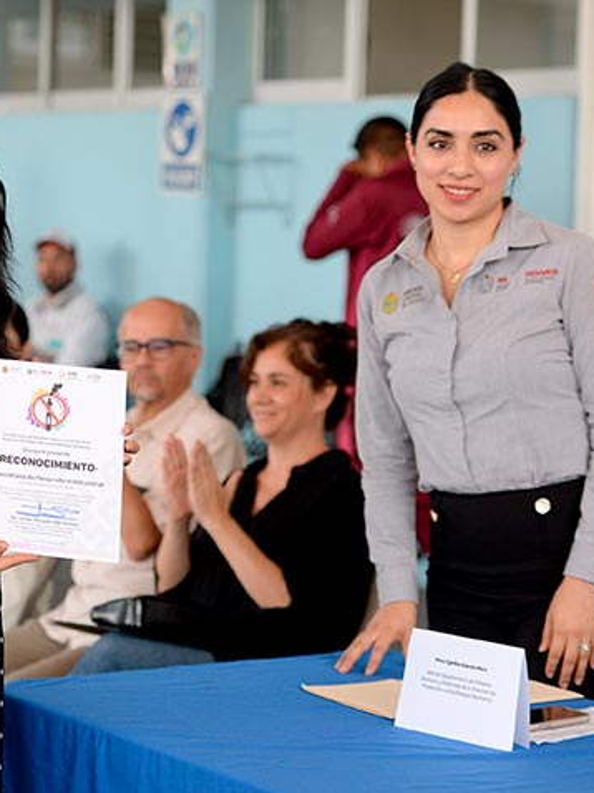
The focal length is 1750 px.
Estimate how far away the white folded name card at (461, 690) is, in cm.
236.3
